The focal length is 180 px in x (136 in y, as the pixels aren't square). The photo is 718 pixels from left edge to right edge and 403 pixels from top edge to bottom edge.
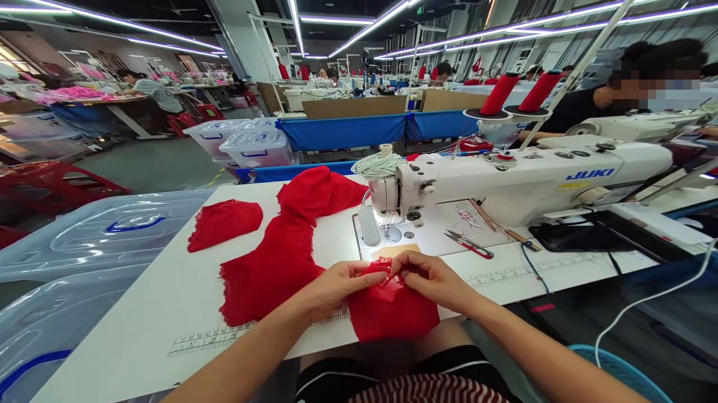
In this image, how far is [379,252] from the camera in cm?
36.7

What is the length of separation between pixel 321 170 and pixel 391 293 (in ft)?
1.306

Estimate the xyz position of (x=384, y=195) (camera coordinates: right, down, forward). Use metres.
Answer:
(0.036, -0.011, 0.245)

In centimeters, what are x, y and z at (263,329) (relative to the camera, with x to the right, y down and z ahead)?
(-10.2, 18.5, 21.0)

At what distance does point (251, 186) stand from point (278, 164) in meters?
0.961

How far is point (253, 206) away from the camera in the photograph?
51.8cm

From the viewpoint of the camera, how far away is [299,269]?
32.0 cm

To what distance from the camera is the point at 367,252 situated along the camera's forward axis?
1.218ft

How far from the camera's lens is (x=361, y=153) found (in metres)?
2.037

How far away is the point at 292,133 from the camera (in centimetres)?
154.2

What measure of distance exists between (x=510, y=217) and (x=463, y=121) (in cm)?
207.1

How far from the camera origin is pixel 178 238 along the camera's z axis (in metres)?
0.455

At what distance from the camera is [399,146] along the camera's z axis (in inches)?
89.28

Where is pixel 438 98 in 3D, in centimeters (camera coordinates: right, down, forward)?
(72.6, -125.4, 154.5)

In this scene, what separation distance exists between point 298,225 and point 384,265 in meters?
0.228

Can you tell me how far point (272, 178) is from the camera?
0.809m
